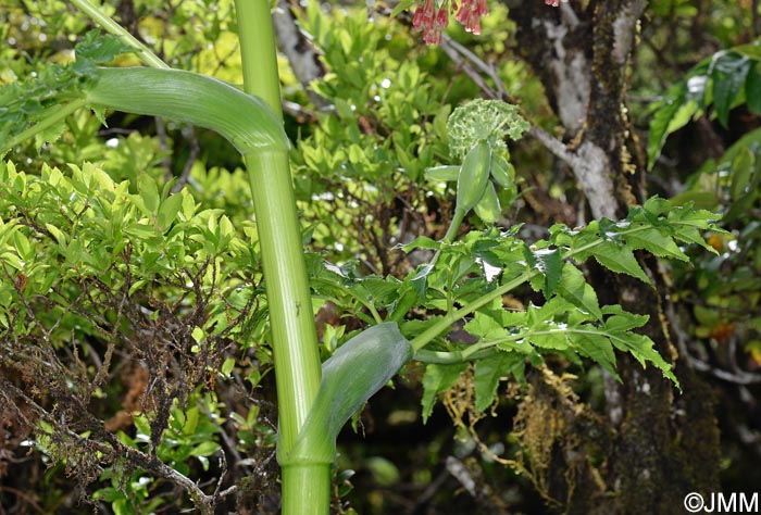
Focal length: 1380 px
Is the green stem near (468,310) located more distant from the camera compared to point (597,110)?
no
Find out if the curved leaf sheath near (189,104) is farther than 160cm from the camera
no
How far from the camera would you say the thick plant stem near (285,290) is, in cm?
76.9cm
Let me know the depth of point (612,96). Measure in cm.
120.5cm
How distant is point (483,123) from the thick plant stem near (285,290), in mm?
205mm
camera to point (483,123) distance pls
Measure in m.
0.896m
